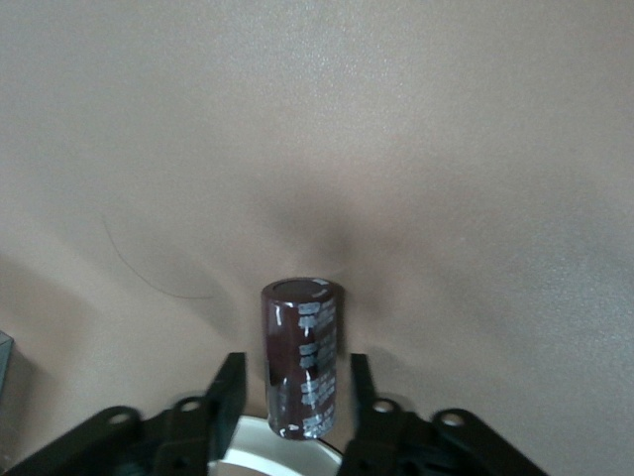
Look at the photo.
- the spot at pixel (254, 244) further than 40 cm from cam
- No
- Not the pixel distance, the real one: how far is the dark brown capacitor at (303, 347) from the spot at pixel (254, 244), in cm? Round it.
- roughly 5 cm
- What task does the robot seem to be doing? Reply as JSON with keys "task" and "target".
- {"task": "grasping or placing a part", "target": "dark brown cylinder with pale printing"}
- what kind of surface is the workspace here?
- It's a plain, light greyish-beige surface with a slight sheen.
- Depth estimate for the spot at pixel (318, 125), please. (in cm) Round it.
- I'd estimate 15 cm.
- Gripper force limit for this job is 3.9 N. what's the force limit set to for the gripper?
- The gripper force limit is 3.9 N.
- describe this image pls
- A wrist-camera view shows two black gripper fingers on either side of a dark brown cylinder with pale printed text, with a shiny silvery curved piece below it and a plain light surface behind.
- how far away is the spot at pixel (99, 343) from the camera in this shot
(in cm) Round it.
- The camera is 20 cm from the spot at pixel (99, 343).
